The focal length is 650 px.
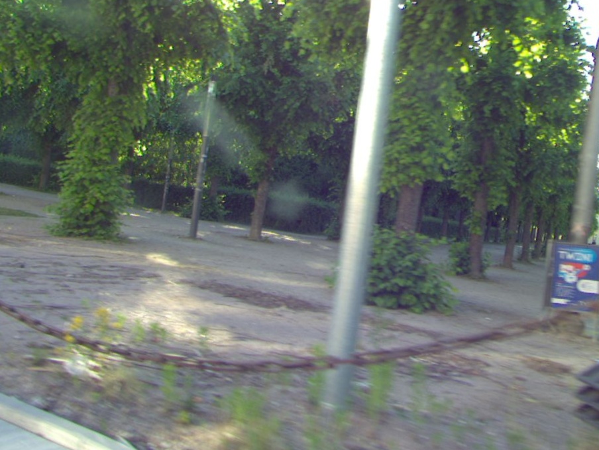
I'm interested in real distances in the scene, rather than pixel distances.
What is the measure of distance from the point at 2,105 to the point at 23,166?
69.3ft

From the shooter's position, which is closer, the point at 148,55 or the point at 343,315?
the point at 343,315

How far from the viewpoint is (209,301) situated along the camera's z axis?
305 inches

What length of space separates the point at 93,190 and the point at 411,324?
7.37m

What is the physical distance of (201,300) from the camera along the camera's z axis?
7695 millimetres

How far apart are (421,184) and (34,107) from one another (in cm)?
2056

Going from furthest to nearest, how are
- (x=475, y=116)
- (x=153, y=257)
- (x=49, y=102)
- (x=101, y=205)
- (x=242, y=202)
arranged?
(x=242, y=202), (x=49, y=102), (x=475, y=116), (x=101, y=205), (x=153, y=257)

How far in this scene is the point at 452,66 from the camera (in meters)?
9.47

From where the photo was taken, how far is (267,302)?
8174mm

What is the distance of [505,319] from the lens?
9.47 metres

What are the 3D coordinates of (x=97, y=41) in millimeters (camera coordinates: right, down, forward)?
(-3770, -3323, 12678)

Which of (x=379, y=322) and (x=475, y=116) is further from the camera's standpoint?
(x=475, y=116)

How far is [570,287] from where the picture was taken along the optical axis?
8571mm

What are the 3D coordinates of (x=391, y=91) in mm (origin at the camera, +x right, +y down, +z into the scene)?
(535, -740, 3727)

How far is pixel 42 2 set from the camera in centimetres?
1329

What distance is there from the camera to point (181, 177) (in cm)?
4088

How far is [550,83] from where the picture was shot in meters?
14.2

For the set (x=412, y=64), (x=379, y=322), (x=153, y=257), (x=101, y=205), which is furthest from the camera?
(x=101, y=205)

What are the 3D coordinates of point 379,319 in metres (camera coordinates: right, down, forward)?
(1.02, 1.15, 8.26)

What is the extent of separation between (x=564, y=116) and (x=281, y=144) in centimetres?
812

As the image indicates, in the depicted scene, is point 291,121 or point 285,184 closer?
point 291,121

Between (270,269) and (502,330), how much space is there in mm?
4775

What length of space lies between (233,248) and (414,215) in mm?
6665
